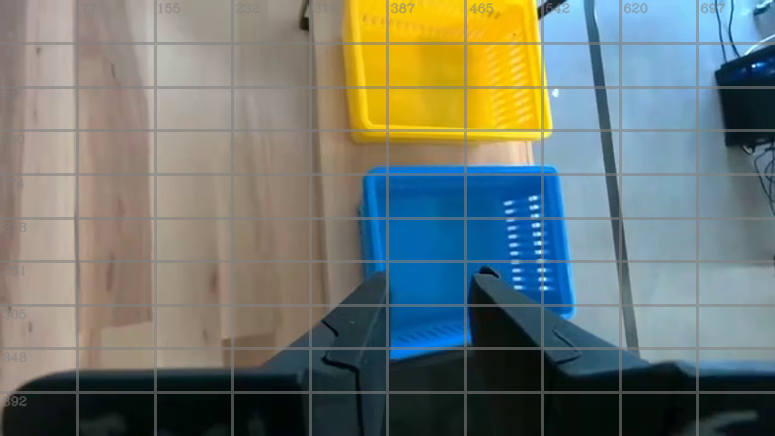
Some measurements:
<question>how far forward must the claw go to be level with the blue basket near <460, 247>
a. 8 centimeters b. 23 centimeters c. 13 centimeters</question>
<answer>b</answer>
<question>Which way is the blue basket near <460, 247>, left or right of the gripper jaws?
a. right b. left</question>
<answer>a</answer>
